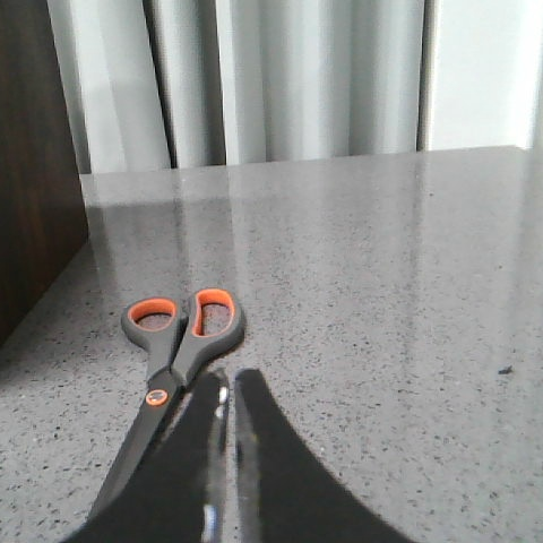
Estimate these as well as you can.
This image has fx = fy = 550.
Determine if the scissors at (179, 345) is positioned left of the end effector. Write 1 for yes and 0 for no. 1
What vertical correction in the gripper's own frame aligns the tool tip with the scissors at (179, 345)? Down 92 millimetres
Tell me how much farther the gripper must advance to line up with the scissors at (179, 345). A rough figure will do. Approximately 191 millimetres
